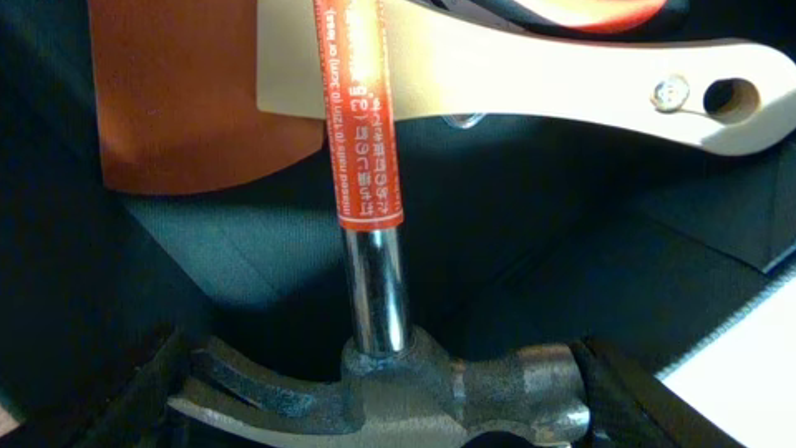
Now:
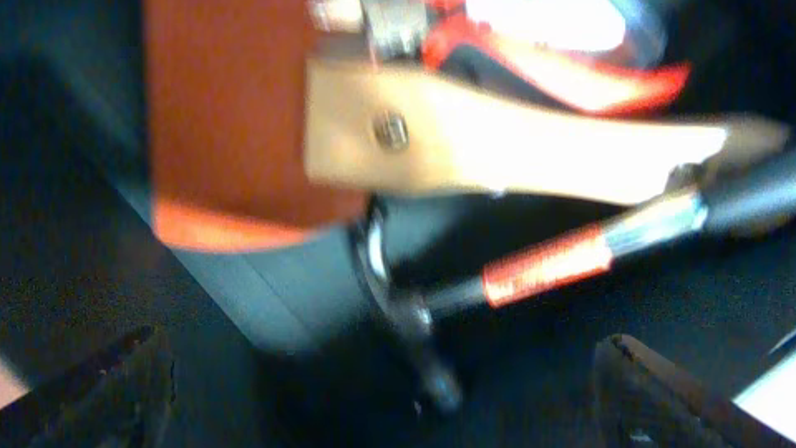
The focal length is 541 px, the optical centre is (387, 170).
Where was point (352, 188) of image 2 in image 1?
[309, 120]
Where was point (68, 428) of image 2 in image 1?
on the gripper
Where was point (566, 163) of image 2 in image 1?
[538, 86]
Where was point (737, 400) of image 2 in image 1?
[719, 329]
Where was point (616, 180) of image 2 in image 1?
[592, 103]
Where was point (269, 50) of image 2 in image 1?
out of view
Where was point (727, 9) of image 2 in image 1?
out of view
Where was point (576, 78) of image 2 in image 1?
out of view
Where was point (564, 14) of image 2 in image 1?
out of view
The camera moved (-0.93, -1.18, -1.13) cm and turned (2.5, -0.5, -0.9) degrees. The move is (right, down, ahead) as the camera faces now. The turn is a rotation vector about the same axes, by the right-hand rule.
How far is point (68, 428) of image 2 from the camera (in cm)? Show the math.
In image 1: it moves with the camera, so can't triangulate
Depth by eye ≈ 6.6 cm
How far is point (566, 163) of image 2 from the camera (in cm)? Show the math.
In image 1: (538, 86)
Lens distortion: small
Without the rotation = (538, 86) rotated by (-2.5, 0.5, 0.9) degrees = (543, 112)
Shift in y = 112 − 163 = -51 px
Pixels from centre = 112 − 170 = -58 px
Depth = (focal length × move down − pixels from centre × move ahead) ÷ shift = (541 × (-1.18) − (-58) × (-1.13)) ÷ (-51) = (-638.38 − 65.54) ÷ (-51) = -703.92 ÷ (-51) = 13.8 cm
